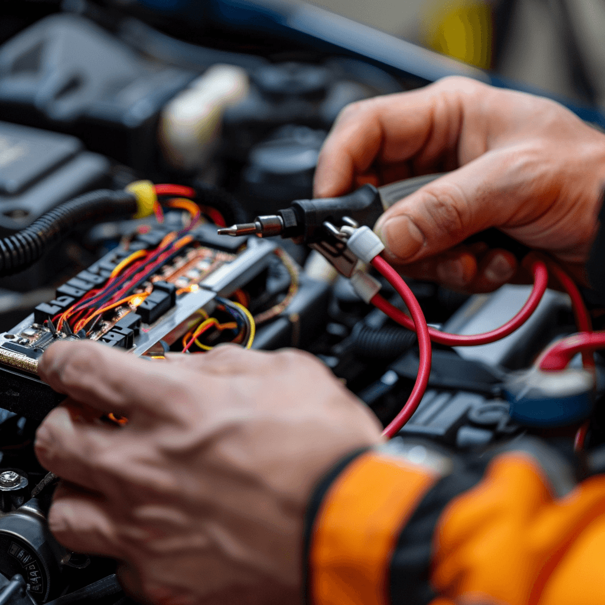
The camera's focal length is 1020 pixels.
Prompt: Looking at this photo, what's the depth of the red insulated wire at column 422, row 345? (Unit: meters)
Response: About 0.54 m.

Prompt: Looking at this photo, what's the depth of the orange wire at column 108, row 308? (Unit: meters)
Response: About 0.55 m.

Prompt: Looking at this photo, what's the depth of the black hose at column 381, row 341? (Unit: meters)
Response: About 0.67 m.

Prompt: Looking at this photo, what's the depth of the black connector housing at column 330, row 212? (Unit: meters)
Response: About 0.58 m.

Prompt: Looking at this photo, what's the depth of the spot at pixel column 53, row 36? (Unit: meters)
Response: About 0.88 m.

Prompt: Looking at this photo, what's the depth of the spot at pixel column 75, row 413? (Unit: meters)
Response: About 0.48 m.

